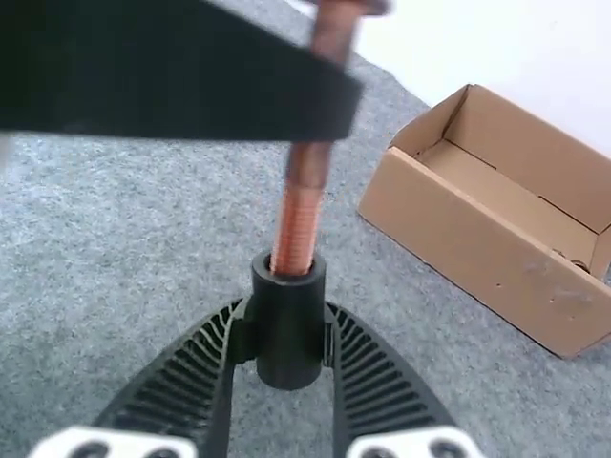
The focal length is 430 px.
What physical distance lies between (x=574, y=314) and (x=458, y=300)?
7.3 cm

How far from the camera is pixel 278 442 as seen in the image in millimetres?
220

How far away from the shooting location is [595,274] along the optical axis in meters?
0.37

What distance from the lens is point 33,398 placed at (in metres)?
0.20

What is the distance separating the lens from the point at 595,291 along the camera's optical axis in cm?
26.5

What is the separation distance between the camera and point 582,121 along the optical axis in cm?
42.7

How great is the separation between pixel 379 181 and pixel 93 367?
0.715 feet

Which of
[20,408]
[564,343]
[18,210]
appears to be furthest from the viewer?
[564,343]

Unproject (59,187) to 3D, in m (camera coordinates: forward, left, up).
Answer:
(0.286, 0.169, 0.028)

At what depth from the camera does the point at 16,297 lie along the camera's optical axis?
0.23m

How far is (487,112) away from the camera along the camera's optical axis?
17.13 inches

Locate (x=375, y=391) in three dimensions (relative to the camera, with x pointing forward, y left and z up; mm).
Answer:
(88, -12, -33)

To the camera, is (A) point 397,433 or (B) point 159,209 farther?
(B) point 159,209

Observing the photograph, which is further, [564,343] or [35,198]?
[564,343]

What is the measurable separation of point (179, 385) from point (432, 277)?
0.27 metres

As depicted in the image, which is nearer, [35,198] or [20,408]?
[20,408]

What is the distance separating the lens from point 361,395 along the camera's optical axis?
0.286ft

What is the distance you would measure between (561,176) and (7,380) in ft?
1.52

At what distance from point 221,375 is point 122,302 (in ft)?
0.58

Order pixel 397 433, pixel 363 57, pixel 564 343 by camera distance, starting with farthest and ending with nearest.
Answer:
pixel 363 57, pixel 564 343, pixel 397 433

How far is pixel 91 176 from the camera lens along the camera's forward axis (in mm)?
299

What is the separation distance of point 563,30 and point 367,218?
0.896 feet

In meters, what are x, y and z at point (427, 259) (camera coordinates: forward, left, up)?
(0.331, -0.087, -0.023)
